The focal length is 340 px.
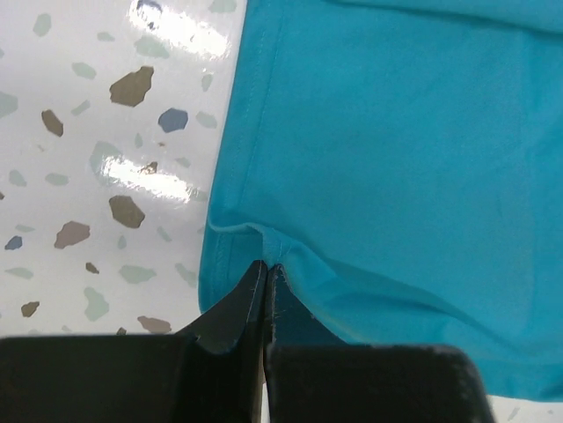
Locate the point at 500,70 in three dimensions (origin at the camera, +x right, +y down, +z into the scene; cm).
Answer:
(11.6, -7.8, 18.5)

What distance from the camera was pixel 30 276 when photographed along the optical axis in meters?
0.196

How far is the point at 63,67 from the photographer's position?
0.170m

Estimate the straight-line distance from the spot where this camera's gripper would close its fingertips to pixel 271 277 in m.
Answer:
0.026

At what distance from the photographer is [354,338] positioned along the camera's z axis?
22.0 centimetres

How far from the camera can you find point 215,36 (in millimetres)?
174

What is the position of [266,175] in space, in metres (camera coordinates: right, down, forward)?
(-0.011, -0.022, 0.193)

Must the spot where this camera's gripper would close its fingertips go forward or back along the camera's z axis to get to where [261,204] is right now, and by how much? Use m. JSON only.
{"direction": "forward", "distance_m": 0.048}

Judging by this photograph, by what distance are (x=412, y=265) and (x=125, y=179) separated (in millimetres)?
175

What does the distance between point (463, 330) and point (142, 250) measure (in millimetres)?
207

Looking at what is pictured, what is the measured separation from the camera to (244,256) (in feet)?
0.665

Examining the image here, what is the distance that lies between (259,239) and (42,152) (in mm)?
124

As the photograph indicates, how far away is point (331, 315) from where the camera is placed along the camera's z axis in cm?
21.6

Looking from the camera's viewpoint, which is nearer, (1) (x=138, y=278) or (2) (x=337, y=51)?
(2) (x=337, y=51)

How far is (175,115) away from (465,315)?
214 mm

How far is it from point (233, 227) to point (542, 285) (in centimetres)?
20.0

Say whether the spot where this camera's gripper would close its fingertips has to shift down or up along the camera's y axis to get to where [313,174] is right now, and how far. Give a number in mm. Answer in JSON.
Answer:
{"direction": "up", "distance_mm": 47}

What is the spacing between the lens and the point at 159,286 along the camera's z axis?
0.672ft

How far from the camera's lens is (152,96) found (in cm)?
17.8

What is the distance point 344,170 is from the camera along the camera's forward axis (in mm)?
195

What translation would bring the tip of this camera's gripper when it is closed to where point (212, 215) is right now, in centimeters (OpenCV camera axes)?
(-3.4, -2.4, 4.6)

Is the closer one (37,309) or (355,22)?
(355,22)

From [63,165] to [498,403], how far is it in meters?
0.331

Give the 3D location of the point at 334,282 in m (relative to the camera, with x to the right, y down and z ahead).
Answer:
(0.029, 0.042, 0.212)

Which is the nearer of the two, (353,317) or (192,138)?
(192,138)
